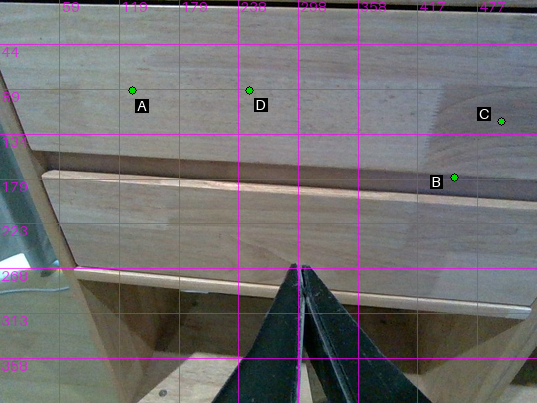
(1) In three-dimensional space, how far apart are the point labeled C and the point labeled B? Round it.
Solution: About 0.06 metres
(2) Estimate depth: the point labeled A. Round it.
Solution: About 0.29 metres
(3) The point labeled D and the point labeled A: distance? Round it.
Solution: About 0.10 metres
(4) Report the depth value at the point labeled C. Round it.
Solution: About 0.28 metres
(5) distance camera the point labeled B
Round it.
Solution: About 0.31 metres
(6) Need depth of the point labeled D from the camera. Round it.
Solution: About 0.28 metres
